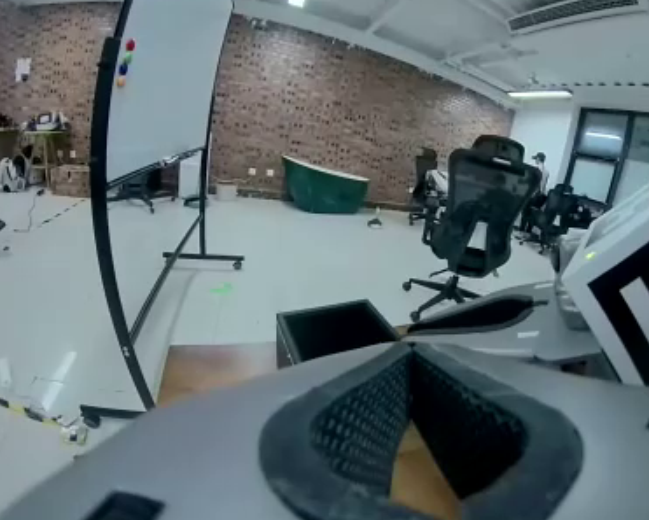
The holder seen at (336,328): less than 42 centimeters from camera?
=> yes
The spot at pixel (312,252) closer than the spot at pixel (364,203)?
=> yes
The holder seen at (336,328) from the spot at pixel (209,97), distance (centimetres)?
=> 168
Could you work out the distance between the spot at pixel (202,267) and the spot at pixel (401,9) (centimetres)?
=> 364
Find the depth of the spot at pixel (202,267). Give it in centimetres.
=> 198
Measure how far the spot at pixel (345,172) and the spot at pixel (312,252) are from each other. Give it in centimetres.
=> 204
